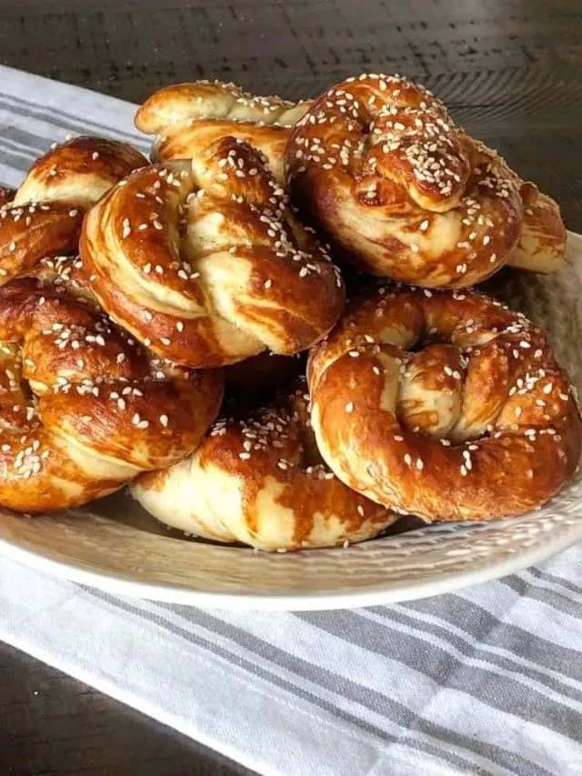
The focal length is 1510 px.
Camera-to-pretzel at <262, 486> range?
The estimated depth of the pretzel at <262, 486> from the camera is 21.9 inches.
Test: the pretzel loop at <209, 261> width greater than 3 inches? Answer yes or no.
yes
How long is the pretzel at <262, 486> please?
The true length of the pretzel at <262, 486>, not its pixel size, is 3.8 inches.
What's the range from the camera to the pretzel loop at <209, 261>?
From the viewpoint of this photo, the pretzel loop at <209, 261> is 21.8 inches away.
